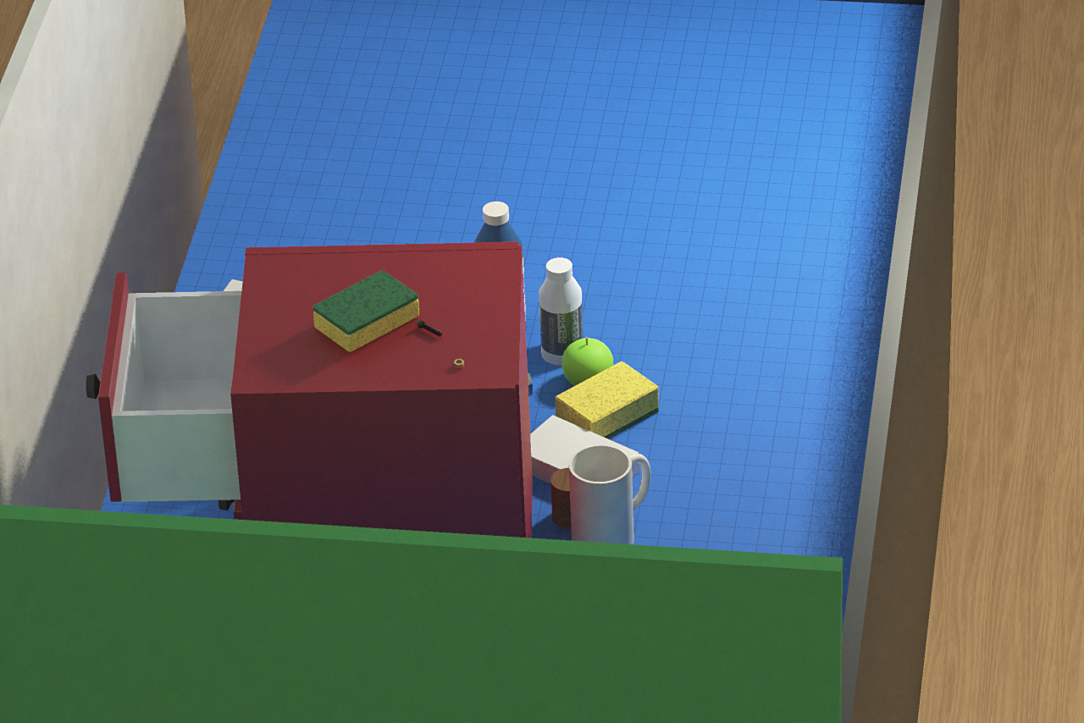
Q1. Depth reading at the bottle at (559, 311)?
A1. Somewhere near 17.4 feet.

Q2. Between the sponge at (366, 311) and pixel (99, 454), what's closest to the camera?
A2. The sponge at (366, 311) is closer to the camera.

Q3. Measure the straight-line distance from the bottle at (559, 311) to the sponge at (366, 311).
A3. My estimate is 1.7 feet.

Q4. Looking at this photo, is the mug at (605, 493) or pixel (788, 98) farther from where the picture was taken?
A4. Pixel (788, 98), by depth.

Q5. Figure out whether pixel (583, 444) or pixel (1025, 261) is nearer the camera.
A5. Pretty sure it's pixel (583, 444).

Q6. How far does pixel (166, 395) lie from the point of view of this shot?
A6. It's 16.5 feet away.

Q7. Distance between pixel (788, 98) and pixel (1025, 261) please
A7. Best guess: 3.5 feet.

Q8. Pixel (607, 395) is how far from the camera?
A8. I'd say 17.1 feet.

